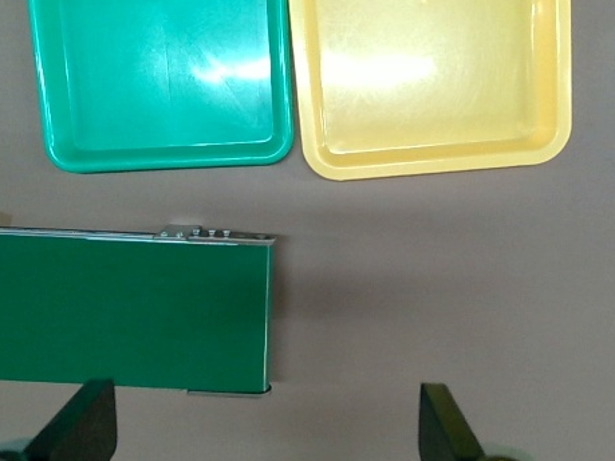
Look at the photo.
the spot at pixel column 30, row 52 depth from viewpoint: 20.6 inches
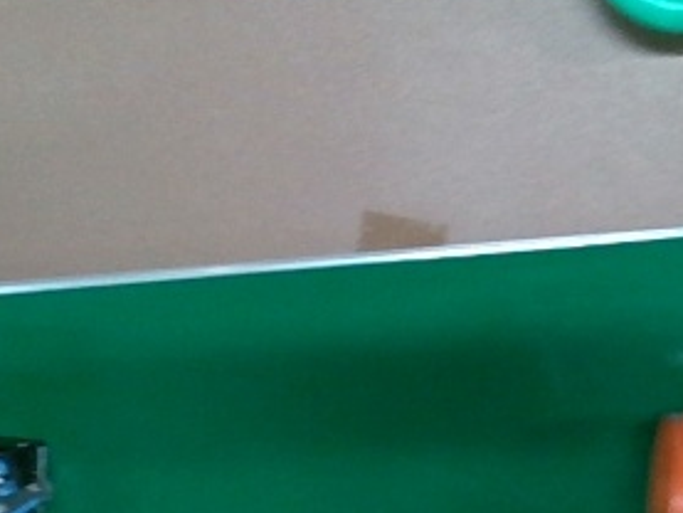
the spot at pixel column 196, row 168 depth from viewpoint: 13.3 inches
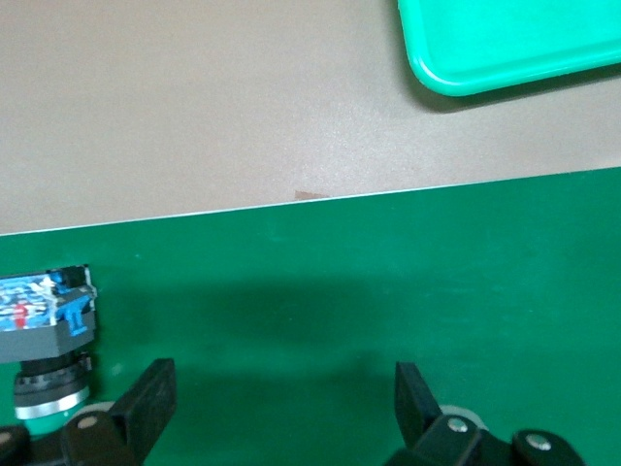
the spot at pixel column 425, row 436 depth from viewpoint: 3.9 inches
